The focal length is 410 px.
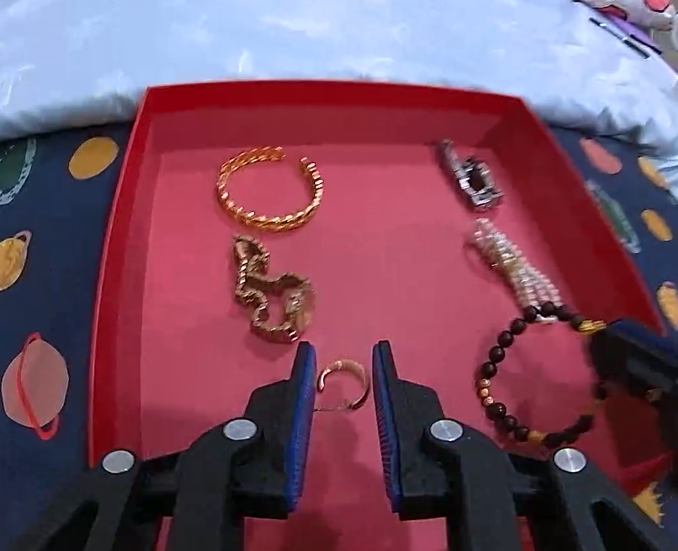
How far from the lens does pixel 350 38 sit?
26.8 cm

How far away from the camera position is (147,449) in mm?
142

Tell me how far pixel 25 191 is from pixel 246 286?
0.17 meters

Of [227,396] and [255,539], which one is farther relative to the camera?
[227,396]

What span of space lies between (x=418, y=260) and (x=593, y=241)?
0.10 metres

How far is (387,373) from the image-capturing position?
0.332 ft

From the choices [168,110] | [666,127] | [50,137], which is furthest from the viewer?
[666,127]

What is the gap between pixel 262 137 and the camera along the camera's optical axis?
0.23 metres

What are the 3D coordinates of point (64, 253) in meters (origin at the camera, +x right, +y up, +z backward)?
(-0.149, 0.009, -0.183)

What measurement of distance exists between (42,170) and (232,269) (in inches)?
6.24

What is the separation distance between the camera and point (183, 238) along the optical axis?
0.20 meters

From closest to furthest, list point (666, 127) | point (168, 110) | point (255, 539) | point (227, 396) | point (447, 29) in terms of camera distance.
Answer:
point (255, 539) < point (227, 396) < point (168, 110) < point (447, 29) < point (666, 127)

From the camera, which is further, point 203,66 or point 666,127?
point 666,127

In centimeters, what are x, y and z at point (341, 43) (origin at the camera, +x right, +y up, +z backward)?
(0.1, 17.0, -26.2)

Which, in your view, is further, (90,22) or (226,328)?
(90,22)

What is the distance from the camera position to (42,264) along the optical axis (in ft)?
0.58

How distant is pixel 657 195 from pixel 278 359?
382 millimetres

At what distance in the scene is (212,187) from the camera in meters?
0.22

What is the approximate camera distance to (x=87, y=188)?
8.16 inches

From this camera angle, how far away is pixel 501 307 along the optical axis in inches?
8.12

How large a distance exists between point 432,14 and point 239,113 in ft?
0.82

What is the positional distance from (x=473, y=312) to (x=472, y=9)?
37.2 cm

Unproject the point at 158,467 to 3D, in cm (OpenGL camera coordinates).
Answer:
(-3.6, -4.0, -7.0)
